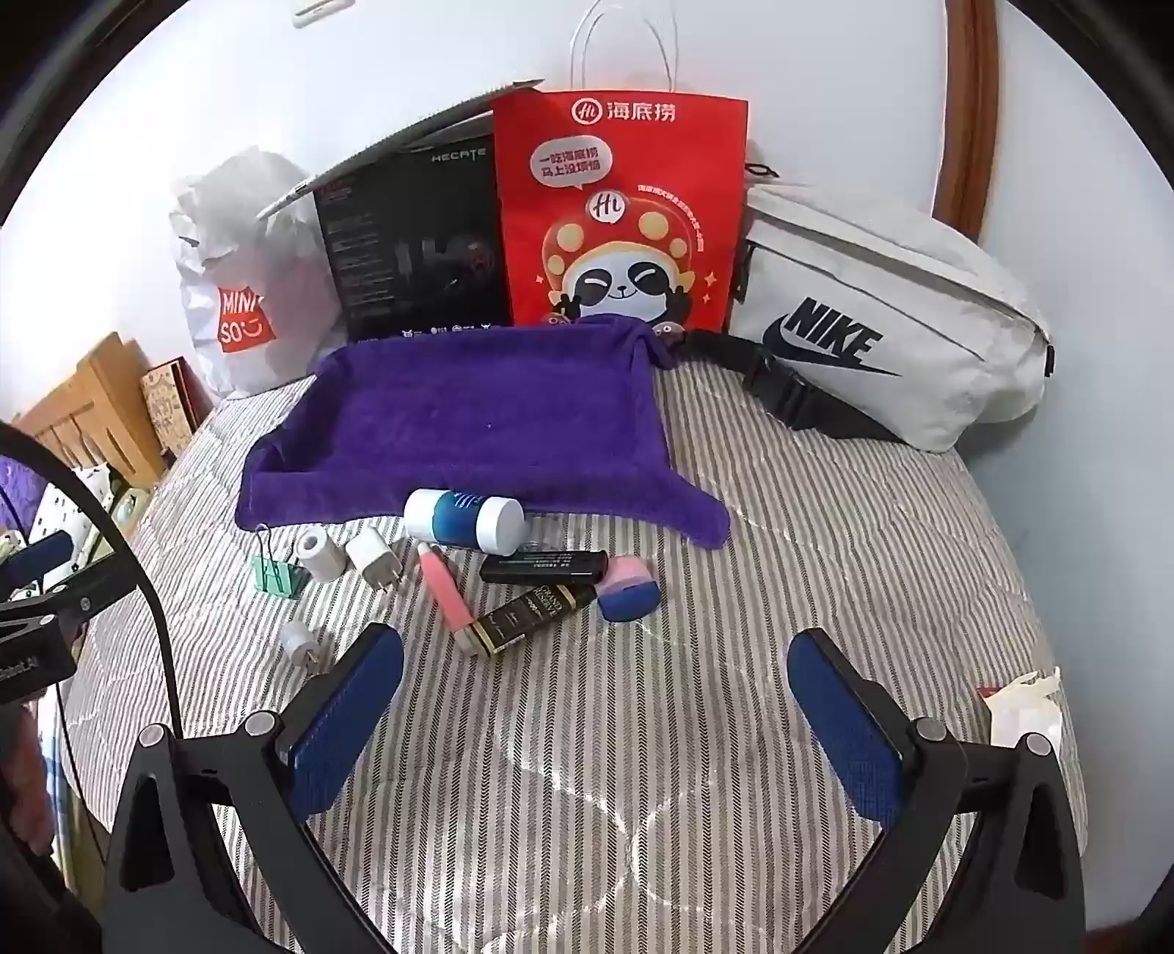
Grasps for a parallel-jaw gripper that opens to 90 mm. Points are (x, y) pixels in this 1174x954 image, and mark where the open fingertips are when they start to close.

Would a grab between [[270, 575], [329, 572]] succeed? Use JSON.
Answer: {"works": false, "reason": "finger_hits_object"}

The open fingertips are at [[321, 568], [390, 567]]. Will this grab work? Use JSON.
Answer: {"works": false, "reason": "finger_hits_object"}

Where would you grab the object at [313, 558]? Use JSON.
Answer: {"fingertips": [[310, 602], [340, 524]]}

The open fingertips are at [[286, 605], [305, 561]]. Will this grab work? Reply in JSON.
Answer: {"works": false, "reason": "slips"}

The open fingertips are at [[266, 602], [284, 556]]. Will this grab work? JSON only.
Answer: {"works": true}

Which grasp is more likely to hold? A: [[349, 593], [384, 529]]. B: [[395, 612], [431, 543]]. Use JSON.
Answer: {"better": "A", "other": "misses"}

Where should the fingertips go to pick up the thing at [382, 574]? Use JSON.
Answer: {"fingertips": [[355, 597], [398, 533]]}

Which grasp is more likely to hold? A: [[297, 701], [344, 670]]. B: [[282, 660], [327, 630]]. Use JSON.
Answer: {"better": "B", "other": "misses"}

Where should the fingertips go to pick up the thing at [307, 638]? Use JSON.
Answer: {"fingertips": [[273, 674], [338, 621]]}

